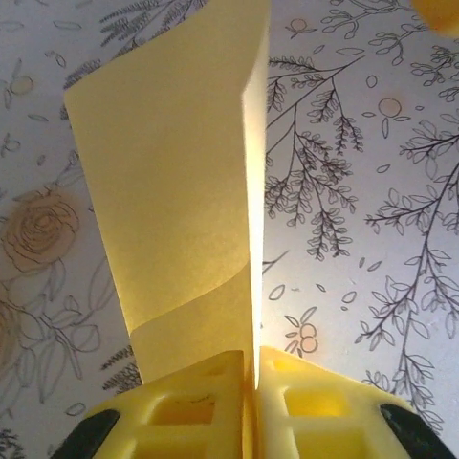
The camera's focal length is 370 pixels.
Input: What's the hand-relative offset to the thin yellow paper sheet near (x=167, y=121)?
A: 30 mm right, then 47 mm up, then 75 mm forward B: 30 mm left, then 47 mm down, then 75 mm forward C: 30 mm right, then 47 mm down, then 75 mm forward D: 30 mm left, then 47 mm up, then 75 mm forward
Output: D
